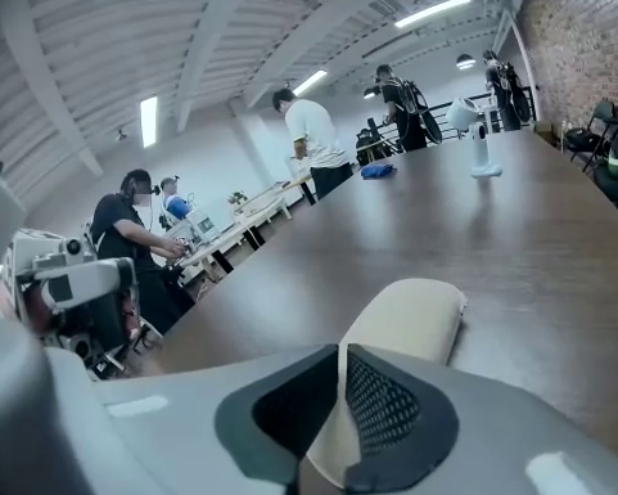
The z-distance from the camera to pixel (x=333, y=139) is 60.8in.
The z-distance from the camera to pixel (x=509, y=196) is 8.6in.
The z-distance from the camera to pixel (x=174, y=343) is 15.6in.
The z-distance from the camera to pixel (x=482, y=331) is 4.7in.
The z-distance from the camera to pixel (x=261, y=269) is 19.0in.
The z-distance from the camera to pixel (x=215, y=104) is 141.5in.
